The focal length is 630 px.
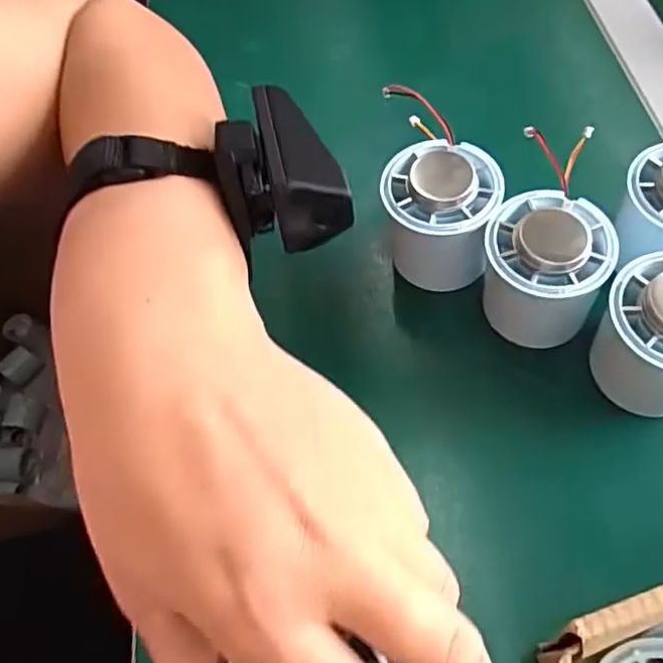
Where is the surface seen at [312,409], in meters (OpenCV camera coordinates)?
(-0.005, 0.023, 0.193)

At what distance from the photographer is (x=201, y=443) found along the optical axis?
0.174 metres

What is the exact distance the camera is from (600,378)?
0.275 m

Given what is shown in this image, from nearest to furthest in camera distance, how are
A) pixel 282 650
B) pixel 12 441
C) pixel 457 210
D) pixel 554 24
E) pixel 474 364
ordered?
pixel 282 650 → pixel 457 210 → pixel 474 364 → pixel 554 24 → pixel 12 441

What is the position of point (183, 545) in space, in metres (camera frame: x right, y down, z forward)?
(-0.035, 0.053, 0.165)

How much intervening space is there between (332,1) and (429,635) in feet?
2.075

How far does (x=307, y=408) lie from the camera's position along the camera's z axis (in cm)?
19.2

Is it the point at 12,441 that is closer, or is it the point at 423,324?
the point at 423,324

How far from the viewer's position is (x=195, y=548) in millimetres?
163

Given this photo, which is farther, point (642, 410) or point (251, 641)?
point (642, 410)

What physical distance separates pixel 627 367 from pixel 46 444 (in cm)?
101.7

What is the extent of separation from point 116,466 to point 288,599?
0.057 m

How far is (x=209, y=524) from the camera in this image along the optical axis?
16.4 cm

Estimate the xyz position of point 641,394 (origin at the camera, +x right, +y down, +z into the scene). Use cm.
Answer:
(13.7, 2.8, 26.2)

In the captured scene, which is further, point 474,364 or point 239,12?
point 239,12

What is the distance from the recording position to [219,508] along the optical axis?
0.545ft

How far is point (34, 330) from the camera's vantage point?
1.158 meters

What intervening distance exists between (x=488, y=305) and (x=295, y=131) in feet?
0.400

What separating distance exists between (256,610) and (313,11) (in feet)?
2.117

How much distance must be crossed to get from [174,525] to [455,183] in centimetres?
18.3

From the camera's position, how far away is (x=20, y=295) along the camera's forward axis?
1.131 meters

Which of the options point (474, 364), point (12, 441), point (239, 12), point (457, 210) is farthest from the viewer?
point (12, 441)

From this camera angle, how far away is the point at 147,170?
0.226 m
